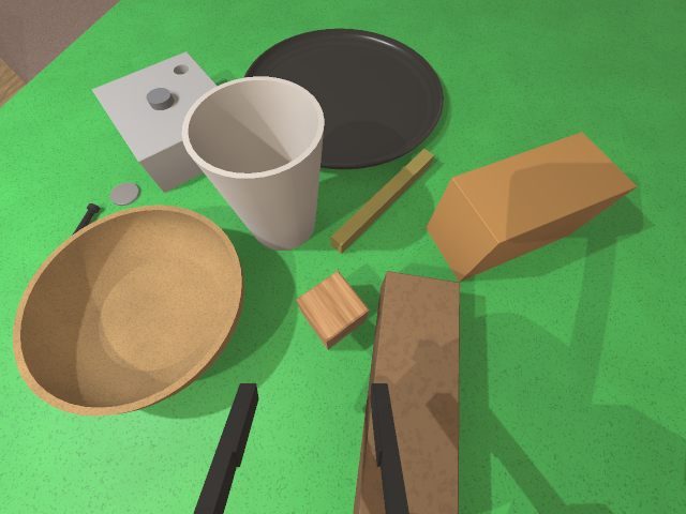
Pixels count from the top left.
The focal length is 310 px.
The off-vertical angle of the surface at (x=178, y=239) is 45 deg.
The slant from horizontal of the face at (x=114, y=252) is 50 deg.
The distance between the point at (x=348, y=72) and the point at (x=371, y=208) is 174 millimetres.
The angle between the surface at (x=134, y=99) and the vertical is 90 deg.
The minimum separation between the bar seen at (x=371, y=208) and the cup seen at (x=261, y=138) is 16 millimetres.
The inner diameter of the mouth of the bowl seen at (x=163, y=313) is 115 millimetres.
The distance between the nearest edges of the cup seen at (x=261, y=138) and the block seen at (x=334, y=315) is 40 millimetres.
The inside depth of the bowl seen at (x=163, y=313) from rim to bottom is 31 millimetres.
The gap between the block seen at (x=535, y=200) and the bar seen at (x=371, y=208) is 33 millimetres.
